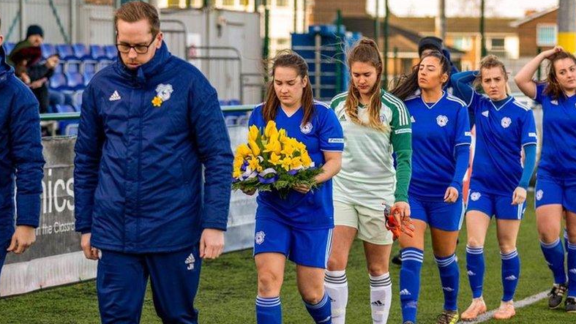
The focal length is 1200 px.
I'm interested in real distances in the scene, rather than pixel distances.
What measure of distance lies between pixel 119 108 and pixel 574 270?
5265 millimetres

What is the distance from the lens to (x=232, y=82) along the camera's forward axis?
22121mm

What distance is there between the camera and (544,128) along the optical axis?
9400 mm

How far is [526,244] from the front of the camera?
13.6m

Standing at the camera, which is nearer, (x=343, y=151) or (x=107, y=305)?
(x=107, y=305)

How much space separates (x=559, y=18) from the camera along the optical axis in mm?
16940

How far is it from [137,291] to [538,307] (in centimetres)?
498

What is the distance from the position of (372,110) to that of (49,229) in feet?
12.4

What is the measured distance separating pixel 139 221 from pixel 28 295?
475 cm

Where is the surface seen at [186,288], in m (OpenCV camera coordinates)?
(-0.45, 0.56, 5.34)

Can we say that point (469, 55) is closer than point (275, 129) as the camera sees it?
No

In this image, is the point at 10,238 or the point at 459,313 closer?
the point at 10,238

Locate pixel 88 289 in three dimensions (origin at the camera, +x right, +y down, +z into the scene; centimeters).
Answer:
(-168, 107, 1014)

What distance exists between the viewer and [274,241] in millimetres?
6578

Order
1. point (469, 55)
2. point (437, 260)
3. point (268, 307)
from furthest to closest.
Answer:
point (469, 55)
point (437, 260)
point (268, 307)

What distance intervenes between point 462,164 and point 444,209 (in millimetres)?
403

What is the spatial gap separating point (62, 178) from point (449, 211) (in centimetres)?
364

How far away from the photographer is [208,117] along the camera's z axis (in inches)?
207

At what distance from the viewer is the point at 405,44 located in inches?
1671

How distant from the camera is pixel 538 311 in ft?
30.5

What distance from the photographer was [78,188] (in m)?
5.38

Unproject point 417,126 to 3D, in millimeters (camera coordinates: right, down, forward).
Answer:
(864, -239, 8029)

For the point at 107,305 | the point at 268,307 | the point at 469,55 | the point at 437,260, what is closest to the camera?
the point at 107,305
